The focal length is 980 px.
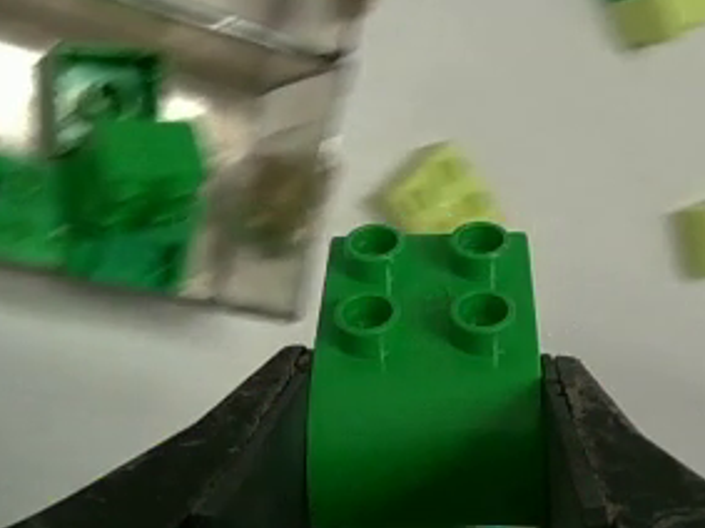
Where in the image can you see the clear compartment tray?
(63,33)

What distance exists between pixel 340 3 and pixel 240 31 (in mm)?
39

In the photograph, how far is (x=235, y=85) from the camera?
0.345m

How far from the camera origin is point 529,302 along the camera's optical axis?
143 mm

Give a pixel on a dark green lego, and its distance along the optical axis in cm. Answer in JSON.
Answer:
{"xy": [429, 382], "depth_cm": 13.2}

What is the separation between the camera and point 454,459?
0.128 m

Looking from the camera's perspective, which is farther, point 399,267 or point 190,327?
point 190,327

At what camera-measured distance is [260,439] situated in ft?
0.351

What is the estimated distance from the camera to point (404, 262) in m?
0.153

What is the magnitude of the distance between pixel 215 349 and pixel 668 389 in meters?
0.216

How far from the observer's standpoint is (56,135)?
307 mm

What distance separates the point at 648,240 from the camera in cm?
43.2

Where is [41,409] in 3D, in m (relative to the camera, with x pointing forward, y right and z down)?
(0.322, -0.098, 0.046)

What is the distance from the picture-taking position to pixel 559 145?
1.343ft

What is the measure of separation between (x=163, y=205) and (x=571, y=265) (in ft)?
0.626

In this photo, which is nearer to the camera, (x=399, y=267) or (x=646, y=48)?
(x=399, y=267)

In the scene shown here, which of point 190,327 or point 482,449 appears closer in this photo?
point 482,449

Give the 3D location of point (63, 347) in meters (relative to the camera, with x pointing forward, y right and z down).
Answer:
(0.325, -0.091, 0.027)
